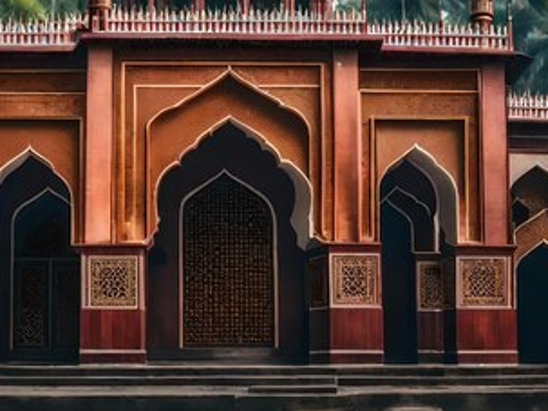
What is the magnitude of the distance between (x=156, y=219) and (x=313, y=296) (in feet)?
7.81

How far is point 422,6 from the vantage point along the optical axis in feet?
127

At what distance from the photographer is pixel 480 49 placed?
17.5m

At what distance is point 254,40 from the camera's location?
1710cm

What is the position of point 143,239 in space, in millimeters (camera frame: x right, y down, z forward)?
(-1672, 442, 16575)

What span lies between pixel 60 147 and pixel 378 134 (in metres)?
4.25

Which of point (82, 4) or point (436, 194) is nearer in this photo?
point (436, 194)

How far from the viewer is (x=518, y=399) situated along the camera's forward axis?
580 inches

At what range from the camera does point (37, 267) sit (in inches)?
722

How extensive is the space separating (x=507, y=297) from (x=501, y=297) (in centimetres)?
7

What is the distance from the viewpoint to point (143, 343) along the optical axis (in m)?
16.2

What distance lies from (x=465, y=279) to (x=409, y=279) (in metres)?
1.83

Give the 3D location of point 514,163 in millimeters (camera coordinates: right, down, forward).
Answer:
(3509, -609, 19285)

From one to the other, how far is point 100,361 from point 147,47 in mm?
4142

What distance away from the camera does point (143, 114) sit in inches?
666

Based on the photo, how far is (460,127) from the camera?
1759cm

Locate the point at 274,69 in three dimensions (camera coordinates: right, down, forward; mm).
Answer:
(-2, -1794, 17184)

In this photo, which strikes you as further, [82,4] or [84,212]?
[82,4]

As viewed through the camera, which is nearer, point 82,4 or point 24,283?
point 24,283

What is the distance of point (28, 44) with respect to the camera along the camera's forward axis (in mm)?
16934

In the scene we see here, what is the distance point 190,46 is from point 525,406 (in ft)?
20.6
